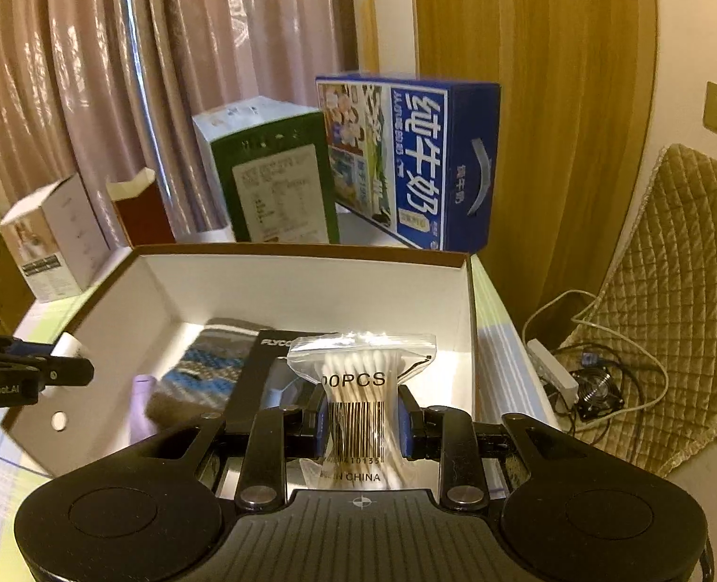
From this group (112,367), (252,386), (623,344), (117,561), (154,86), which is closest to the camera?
(117,561)

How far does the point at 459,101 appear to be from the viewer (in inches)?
12.19

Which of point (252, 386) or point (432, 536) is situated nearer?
point (432, 536)

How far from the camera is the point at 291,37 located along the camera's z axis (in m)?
1.011

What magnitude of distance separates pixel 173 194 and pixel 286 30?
30.29 inches

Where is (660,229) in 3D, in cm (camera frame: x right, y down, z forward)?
(55.1, -12.2, 46.2)

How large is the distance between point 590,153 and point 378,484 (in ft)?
2.263

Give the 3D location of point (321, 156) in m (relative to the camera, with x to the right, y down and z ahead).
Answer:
(-0.040, -0.150, 0.370)

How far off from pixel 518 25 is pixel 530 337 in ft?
2.201

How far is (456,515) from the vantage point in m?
0.049

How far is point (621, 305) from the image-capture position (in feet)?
1.909

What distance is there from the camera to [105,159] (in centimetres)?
111.1

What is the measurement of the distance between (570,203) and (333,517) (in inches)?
28.50

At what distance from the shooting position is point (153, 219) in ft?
1.453

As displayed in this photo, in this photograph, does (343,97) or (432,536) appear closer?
(432,536)

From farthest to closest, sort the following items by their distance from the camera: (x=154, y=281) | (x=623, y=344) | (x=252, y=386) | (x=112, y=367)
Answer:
(x=623, y=344), (x=154, y=281), (x=112, y=367), (x=252, y=386)

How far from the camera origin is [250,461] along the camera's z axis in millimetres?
66

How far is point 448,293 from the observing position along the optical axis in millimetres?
284

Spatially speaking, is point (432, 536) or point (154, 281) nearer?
point (432, 536)

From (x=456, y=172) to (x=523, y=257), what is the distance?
0.384 m

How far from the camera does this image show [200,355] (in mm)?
326

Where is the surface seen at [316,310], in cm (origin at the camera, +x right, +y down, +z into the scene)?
(-3.9, 1.9, 33.2)

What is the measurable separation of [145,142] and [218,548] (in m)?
1.462
